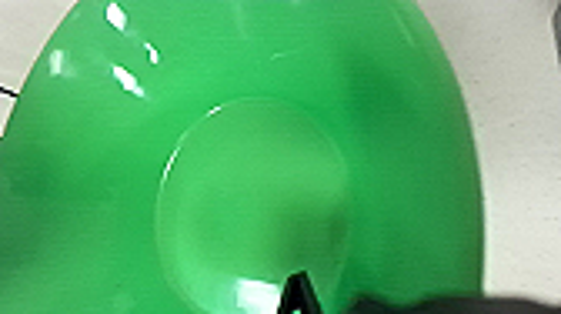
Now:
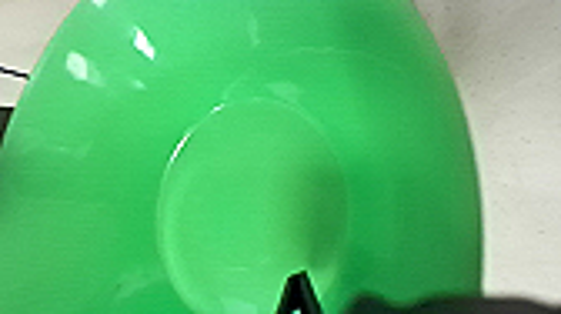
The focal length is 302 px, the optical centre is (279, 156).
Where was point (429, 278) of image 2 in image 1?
on the gripper
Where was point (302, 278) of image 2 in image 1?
on the gripper
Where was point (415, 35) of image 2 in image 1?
moved
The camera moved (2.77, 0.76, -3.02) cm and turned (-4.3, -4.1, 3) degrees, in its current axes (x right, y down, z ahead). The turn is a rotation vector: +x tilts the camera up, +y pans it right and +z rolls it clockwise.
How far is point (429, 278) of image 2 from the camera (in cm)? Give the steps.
Match in image 1: it moves with the camera, so can't triangulate
Depth ≈ 9.3 cm
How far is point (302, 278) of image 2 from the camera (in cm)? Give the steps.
Match in image 1: it moves with the camera, so can't triangulate
Depth ≈ 11.1 cm
